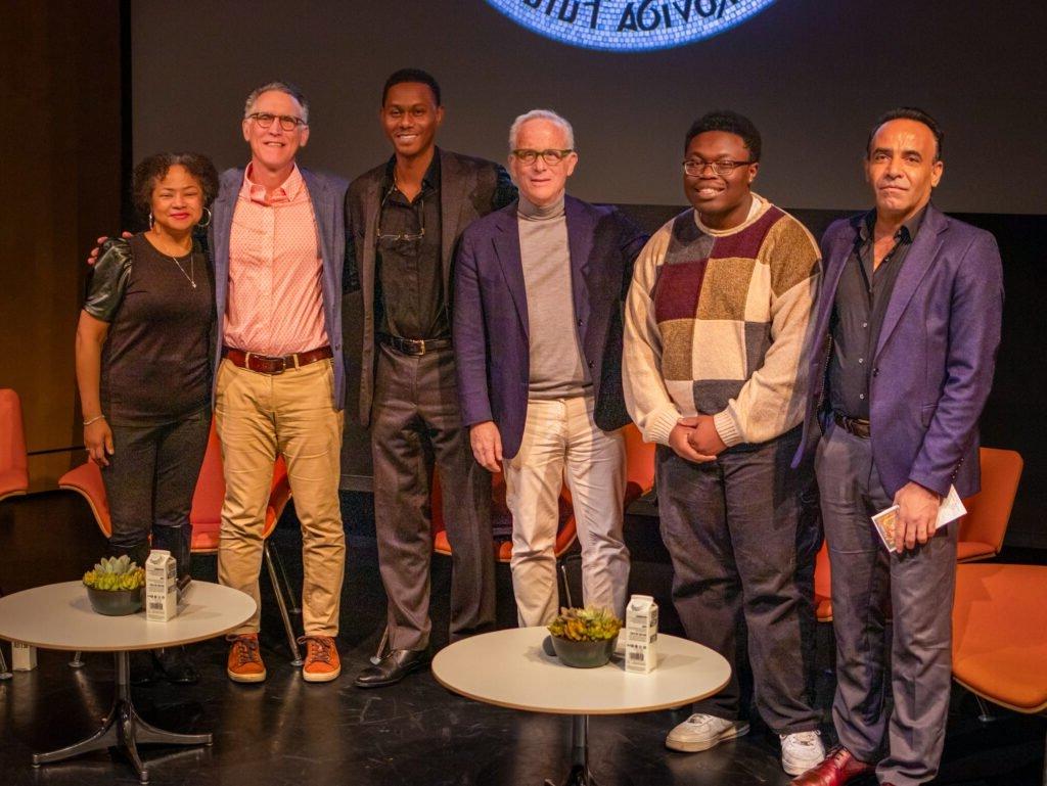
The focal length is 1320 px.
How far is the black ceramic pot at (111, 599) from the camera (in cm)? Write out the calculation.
Opposite edges: (89, 602), (143, 601)
Actual size ~ 15.5 cm
Apparent size = sqrt((143 - 89)**2 + (602 - 601)**2) = 54 px
Distance from the camera = focal length * actual size / apparent size = 1320 * 15.5 / 54 = 378.9 cm
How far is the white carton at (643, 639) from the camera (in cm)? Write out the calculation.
Opposite edges: (643, 595), (640, 673)
Actual size ~ 19.7 cm
Apparent size = sqrt((643 - 640)**2 + (673 - 595)**2) = 78 px
Distance from the camera = focal length * actual size / apparent size = 1320 * 19.7 / 78 = 333.4 cm
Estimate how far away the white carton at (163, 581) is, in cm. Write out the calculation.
Opposite edges: (161, 550), (161, 622)
Actual size ~ 20.8 cm
Apparent size = 622 - 550 = 72 px
Distance from the camera = focal length * actual size / apparent size = 1320 * 20.8 / 72 = 381.3 cm
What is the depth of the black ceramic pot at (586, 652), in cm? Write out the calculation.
Opposite edges: (552, 651), (614, 655)
Actual size ~ 15.5 cm
Apparent size = sqrt((614 - 552)**2 + (655 - 651)**2) = 62 px
Distance from the camera = focal length * actual size / apparent size = 1320 * 15.5 / 62 = 330.0 cm
